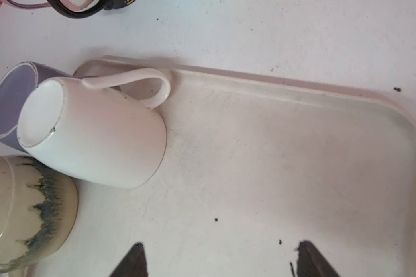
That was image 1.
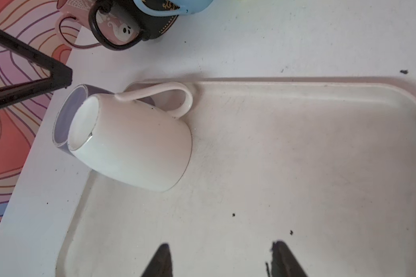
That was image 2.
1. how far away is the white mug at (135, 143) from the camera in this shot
I'd say 24.5 centimeters.
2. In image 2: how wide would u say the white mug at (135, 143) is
Something like 11.7 centimeters.
